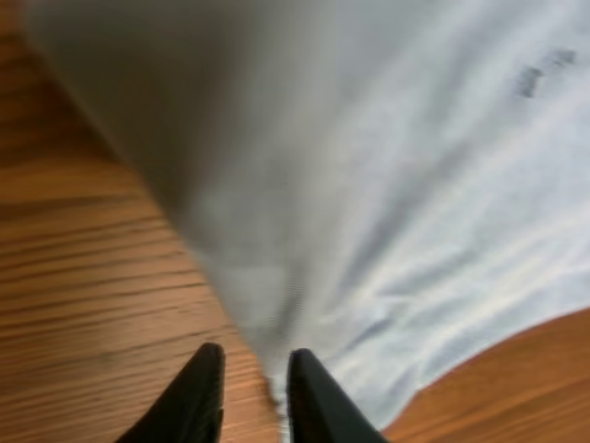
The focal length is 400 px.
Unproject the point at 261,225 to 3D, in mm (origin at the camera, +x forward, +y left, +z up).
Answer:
(137, 12, -1)

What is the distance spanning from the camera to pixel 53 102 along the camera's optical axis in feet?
0.343

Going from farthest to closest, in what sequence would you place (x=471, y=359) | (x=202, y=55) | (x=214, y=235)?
1. (x=471, y=359)
2. (x=214, y=235)
3. (x=202, y=55)

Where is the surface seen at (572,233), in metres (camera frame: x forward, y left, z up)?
(0.184, -0.120, -0.005)

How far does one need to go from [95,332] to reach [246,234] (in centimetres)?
6.5

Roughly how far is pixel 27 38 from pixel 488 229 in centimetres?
17.2

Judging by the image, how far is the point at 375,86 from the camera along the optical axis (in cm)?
13.0

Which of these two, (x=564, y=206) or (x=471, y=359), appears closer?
(x=564, y=206)

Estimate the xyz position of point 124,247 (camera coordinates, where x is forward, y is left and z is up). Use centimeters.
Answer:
(12.7, 5.6, -0.9)

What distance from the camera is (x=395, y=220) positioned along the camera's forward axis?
152 mm

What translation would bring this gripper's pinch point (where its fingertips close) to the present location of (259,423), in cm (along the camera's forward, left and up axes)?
(8.6, 0.6, -5.8)

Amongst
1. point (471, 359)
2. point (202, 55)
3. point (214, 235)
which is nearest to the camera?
point (202, 55)

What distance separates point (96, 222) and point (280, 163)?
6.2 cm

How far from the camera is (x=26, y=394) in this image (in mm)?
138

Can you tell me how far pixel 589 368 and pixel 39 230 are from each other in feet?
0.936

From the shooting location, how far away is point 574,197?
6.93 inches

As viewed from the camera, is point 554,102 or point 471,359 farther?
point 471,359

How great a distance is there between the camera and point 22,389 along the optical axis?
13.7 centimetres

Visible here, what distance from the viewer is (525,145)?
0.157 metres

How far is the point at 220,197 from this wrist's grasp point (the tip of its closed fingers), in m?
0.056

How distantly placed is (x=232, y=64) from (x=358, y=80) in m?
0.040

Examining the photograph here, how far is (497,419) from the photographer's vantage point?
0.234 meters

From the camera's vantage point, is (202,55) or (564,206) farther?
(564,206)

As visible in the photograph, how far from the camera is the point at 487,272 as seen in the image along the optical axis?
178mm

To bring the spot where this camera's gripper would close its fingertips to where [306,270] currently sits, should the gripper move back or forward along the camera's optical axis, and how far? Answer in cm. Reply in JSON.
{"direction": "forward", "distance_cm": 5.4}

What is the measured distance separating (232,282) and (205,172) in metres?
0.043

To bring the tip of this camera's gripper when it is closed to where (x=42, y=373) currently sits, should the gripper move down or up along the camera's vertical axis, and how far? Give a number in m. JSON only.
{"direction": "down", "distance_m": 0.022}
